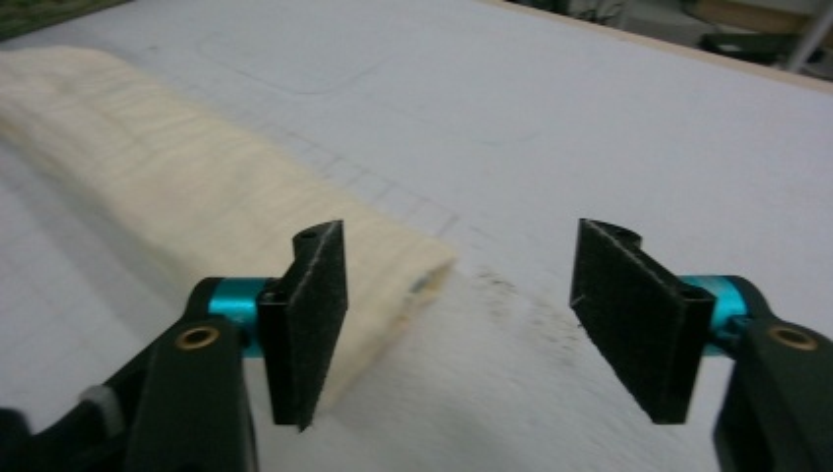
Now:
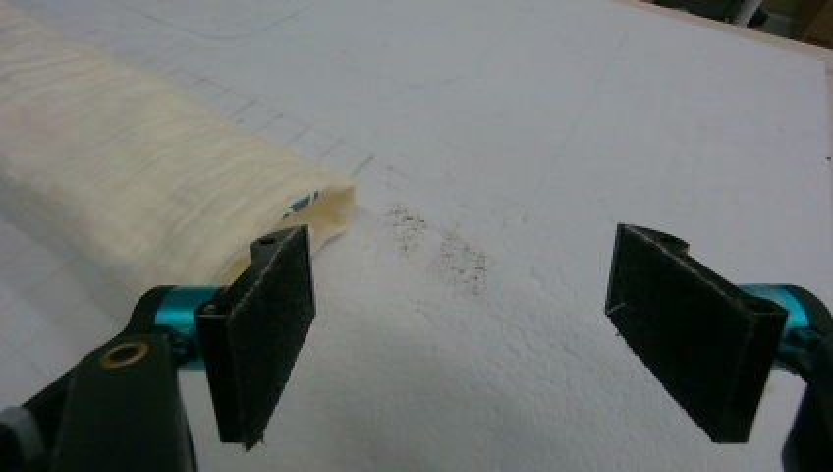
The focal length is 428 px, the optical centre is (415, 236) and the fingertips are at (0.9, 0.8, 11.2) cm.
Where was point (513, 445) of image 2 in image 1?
out of view
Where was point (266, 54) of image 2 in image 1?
[347, 109]
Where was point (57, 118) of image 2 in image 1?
[185, 184]
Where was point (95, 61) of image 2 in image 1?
[209, 122]
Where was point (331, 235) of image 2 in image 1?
[426, 298]
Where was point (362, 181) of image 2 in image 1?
[449, 242]
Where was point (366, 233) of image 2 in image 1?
[457, 296]
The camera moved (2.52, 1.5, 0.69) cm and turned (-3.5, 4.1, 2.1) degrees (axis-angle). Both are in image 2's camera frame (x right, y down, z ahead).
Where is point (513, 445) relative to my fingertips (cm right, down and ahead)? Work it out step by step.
Match in image 1: out of view, so can't triangulate
Estimated depth ~ 12.6 cm
Right of the camera = (x - centre x) * depth / focal length = (513 - 415) * 12.6 / 428 = 2.9 cm
Down from the camera = (y - centre y) * depth / focal length = (445 - 236) * 12.6 / 428 = 6.2 cm
Offset = (right, down, depth) - fingertips = (2.9, 6.2, 12.6) - (0.9, 0.8, 11.2) = (2.0, 5.4, 1.4) cm
If I closed now, would that point be between the fingertips? no
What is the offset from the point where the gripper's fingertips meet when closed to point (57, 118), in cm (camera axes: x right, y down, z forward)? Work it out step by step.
Match in image 1: (185, 184)
Lens distortion: small
Corrected for the turn = (185, 184) rotated by (3.5, -4.1, -2.1) degrees = (139, 164)
Parallax in x = 139 - 57 = 82 px
Pixels from centre = 139 - 415 = -276 px
Depth = (focal length * move right - pixels from centre * move ahead) / parallax = (428 * 2.52 - (-276) * 0.69) / 82 = (1078.56 - (-190.44)) / 82 = 1269 / 82 = 15.5 cm
Right of the camera = (x - centre x) * depth / focal length = (57 - 415) * 15.5 / 428 = -13.0 cm
Down from the camera = (y - centre y) * depth / focal length = (118 - 236) * 15.5 / 428 = -4.3 cm
Offset = (right, down, depth) - fingertips = (-13.0, -4.3, 15.5) - (0.9, 0.8, 11.2) = (-13.9, -5.1, 4.3) cm
If I closed now, would that point be between the fingertips? no
